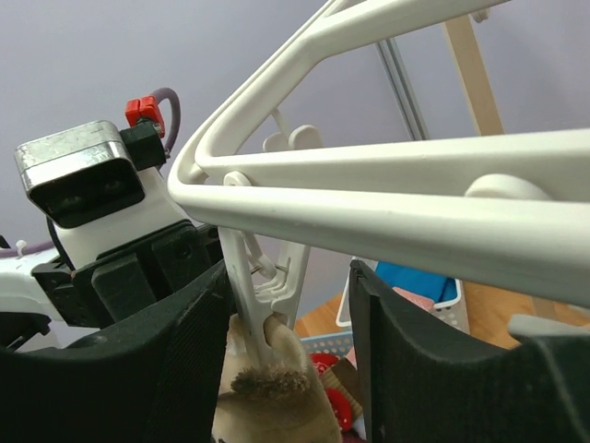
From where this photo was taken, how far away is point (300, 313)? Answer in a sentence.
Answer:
The camera is separated from point (300, 313) by 90.3 cm.
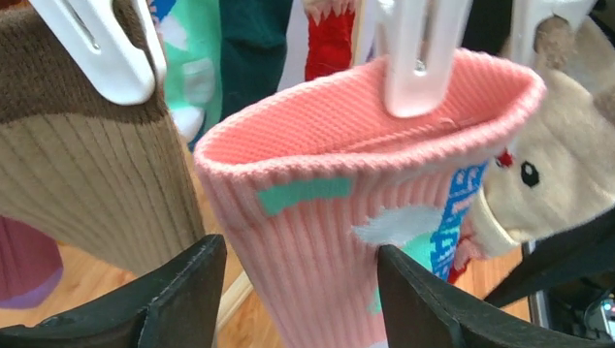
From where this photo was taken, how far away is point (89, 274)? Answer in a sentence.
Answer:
The camera is separated from point (89, 274) by 57.4 cm.
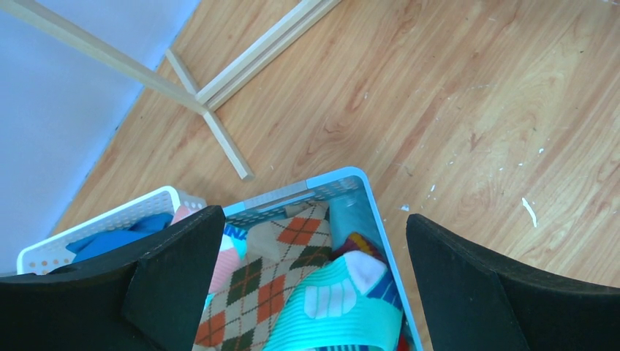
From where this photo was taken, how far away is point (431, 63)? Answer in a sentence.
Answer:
The camera is separated from point (431, 63) by 41.0 cm.
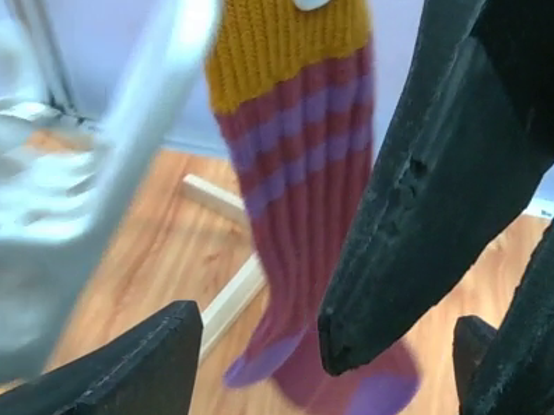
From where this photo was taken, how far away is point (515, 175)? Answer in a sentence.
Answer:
The camera is separated from point (515, 175) by 10.7 cm.
